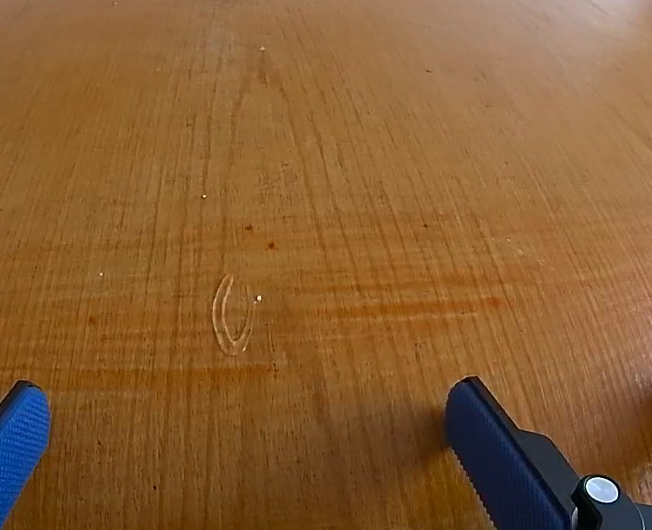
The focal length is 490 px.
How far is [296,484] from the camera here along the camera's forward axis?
10.5 cm

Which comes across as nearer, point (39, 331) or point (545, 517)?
point (545, 517)

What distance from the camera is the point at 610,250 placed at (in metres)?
0.161

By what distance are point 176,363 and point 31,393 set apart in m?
0.038

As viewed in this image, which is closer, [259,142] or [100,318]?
[100,318]

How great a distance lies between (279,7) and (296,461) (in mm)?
218

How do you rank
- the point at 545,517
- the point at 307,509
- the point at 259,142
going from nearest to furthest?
the point at 545,517, the point at 307,509, the point at 259,142

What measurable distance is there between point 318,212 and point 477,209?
0.056 m

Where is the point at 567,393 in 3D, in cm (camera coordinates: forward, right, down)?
(12.7, 7.1, 3.7)

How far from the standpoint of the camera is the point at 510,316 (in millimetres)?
139

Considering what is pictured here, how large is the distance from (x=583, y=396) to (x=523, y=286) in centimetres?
3.9

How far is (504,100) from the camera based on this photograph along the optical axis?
20.5cm

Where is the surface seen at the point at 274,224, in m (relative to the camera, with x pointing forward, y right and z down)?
(0.147, -0.015, -0.012)

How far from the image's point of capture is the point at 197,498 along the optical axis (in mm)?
99

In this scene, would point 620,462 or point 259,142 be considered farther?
point 259,142

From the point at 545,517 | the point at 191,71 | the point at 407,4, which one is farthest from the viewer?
the point at 407,4

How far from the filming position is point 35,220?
13.6cm

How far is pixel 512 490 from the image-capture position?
82 mm

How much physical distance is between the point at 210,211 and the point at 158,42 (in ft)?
0.360

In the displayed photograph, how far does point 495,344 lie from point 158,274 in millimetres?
98

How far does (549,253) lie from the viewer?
15.6cm

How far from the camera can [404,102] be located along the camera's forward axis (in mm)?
191

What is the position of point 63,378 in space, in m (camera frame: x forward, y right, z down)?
(0.110, -0.066, 0.029)
